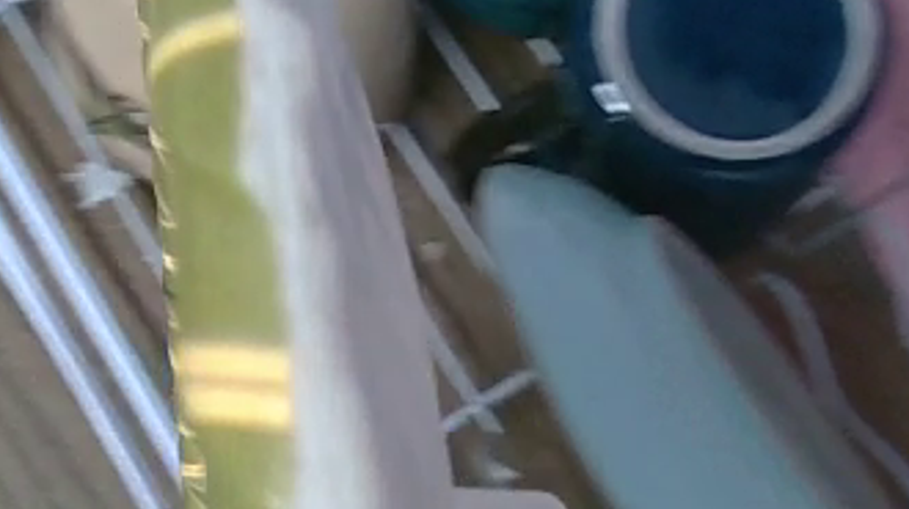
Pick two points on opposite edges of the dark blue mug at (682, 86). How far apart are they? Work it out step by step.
Real span: about 7.6 cm
Endpoints: (577, 3), (808, 186)
Span in pixels = sqrt((808 - 577)^2 + (186 - 3)^2) = 295 px
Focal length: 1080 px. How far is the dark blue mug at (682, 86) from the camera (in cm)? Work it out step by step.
Distance from the camera = focal length * real span / span in pixels = 1080 * 7.6 / 295 = 27.8 cm
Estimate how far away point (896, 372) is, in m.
0.380
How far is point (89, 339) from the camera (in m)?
0.339
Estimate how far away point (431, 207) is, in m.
0.365
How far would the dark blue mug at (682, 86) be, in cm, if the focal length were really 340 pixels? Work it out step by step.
Distance from the camera = focal length * real span / span in pixels = 340 * 7.6 / 295 = 8.8 cm
